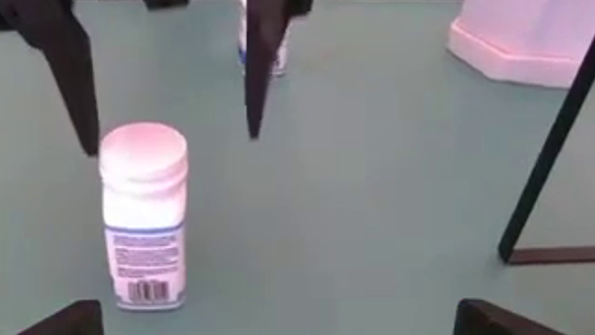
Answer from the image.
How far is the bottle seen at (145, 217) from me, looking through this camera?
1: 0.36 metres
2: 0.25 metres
2
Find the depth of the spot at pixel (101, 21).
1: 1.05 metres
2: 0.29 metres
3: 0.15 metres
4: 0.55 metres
4
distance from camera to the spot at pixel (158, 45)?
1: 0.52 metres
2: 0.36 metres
1
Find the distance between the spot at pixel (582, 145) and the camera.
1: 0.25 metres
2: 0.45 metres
2
